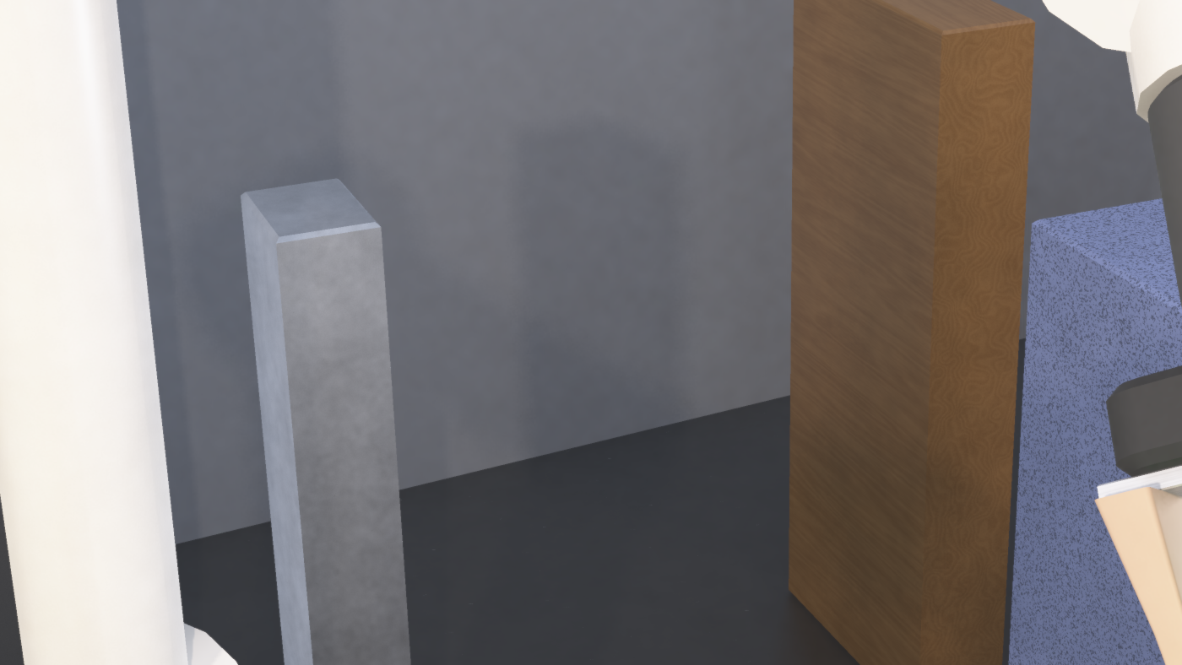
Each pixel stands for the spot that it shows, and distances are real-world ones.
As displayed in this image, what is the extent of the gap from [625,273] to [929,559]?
3.191 feet

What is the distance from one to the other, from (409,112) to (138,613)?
2.523m

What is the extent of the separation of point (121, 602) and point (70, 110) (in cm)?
20.9

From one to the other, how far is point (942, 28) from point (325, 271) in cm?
96.4

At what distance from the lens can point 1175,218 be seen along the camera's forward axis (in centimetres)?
63.8

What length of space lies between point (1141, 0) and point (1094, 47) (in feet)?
11.180

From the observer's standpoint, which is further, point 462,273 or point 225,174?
point 462,273

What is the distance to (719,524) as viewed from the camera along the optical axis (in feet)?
11.468

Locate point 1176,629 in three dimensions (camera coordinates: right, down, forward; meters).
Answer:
(0.163, 0.083, 0.632)

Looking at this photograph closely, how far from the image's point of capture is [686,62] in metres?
3.596

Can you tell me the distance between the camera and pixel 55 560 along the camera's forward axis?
35.77 inches

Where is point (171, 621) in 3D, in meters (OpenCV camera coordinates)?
(-0.175, 0.121, 0.947)

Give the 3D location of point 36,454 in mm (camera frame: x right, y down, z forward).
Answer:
(-218, 48, 891)

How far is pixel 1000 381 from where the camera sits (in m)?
2.809

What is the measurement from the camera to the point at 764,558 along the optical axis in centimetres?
339.4

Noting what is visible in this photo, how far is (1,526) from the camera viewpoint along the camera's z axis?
2.223 m

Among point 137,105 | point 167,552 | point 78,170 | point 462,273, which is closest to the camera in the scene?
point 78,170

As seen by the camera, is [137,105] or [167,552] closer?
[167,552]

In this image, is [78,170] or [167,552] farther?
[167,552]

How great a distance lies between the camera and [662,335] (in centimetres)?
375.8

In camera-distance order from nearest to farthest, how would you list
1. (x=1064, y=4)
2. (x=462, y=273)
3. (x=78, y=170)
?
(x=1064, y=4), (x=78, y=170), (x=462, y=273)

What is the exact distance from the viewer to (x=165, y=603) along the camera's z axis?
36.97 inches

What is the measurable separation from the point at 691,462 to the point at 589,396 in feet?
0.665
